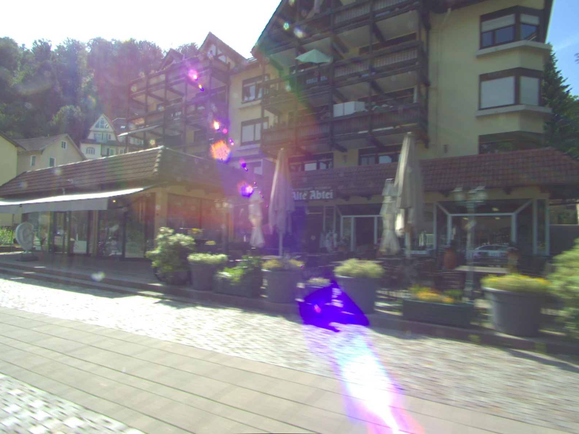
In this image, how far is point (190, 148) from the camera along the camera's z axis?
2361 cm

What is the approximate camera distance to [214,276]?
8.04 metres

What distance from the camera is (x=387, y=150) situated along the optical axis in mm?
18774

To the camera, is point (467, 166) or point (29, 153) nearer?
point (467, 166)

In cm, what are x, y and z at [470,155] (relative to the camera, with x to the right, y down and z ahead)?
(833, -273, 1676)

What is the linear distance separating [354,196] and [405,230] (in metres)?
5.23

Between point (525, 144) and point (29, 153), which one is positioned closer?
point (525, 144)

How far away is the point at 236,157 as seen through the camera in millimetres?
23865

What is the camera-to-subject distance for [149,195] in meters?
14.6

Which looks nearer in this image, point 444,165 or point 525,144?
point 444,165

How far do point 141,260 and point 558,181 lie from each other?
1536cm

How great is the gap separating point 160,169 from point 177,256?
4.95 m

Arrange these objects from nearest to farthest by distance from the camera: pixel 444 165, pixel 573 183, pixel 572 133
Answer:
pixel 573 183
pixel 444 165
pixel 572 133

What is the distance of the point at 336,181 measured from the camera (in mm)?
16753

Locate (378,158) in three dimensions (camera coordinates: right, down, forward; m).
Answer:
(4.67, -2.99, 19.03)

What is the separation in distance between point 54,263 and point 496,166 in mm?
16955

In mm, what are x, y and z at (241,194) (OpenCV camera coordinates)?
(-2188, -979, 16106)

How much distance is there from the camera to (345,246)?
16.0 m

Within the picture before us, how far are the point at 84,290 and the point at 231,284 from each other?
445 centimetres

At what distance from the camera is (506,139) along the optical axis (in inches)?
633

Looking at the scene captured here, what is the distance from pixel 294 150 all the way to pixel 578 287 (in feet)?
50.9

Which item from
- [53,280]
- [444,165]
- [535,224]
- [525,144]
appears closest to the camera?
[53,280]

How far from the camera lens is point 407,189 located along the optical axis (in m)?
10.0
